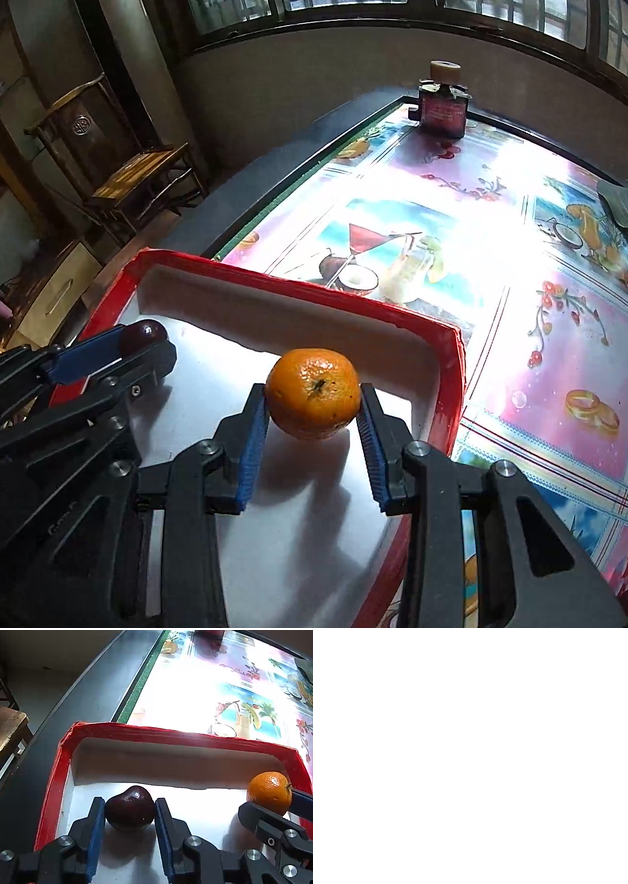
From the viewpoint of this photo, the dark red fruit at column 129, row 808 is 11.2 centimetres away.
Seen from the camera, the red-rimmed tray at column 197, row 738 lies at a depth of 14.7 centimetres.
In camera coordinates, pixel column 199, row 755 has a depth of 15.8 centimetres.
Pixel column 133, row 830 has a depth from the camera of 11.6 centimetres.
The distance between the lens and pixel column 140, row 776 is 15.0 centimetres.
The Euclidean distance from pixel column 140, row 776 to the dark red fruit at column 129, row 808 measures 4.0 centimetres.
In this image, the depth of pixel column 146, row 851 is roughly 12.4 centimetres.
